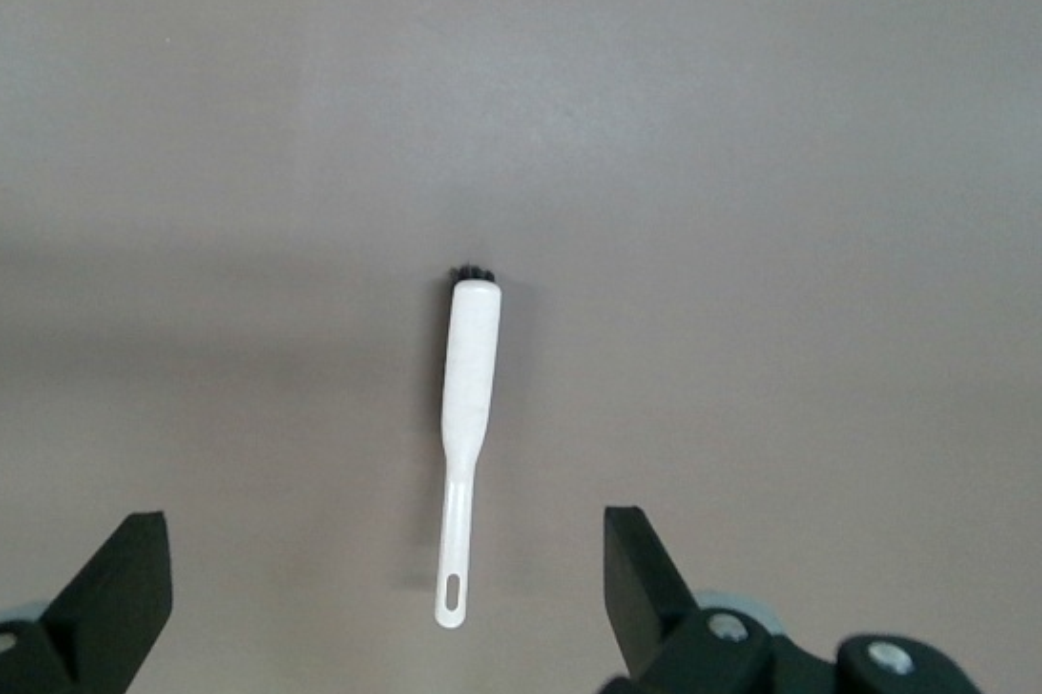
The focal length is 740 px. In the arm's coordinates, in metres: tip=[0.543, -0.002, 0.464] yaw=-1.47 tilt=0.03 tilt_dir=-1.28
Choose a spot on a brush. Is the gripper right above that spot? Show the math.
Brush: pixel (466, 412)
Going straight down, the gripper lands at: (401, 263)
Error right in the picture: about 0.051 m
Error up in the picture: about -0.117 m
Picture right, in the arm's axes = (cos(yaw), sin(yaw)) = (cos(-1.47), sin(-1.47)) = (0.101, -0.995)
Picture up, in the arm's axes = (-sin(yaw), cos(yaw)) = (0.995, 0.101)
Move = error right * picture right + error up * picture up = 0.051 * (0.101, -0.995) + (-0.117) * (0.995, 0.101) = (-0.111, -0.063) m
New position = tip + move = (0.543, -0.002) + (-0.111, -0.063) = (0.432, -0.065) m
Distance to move = sqrt((-0.111)^2 + (-0.063)^2) = 0.128 m
Lined up (within 0.02 m)? 0.128 >= 0.02, so no
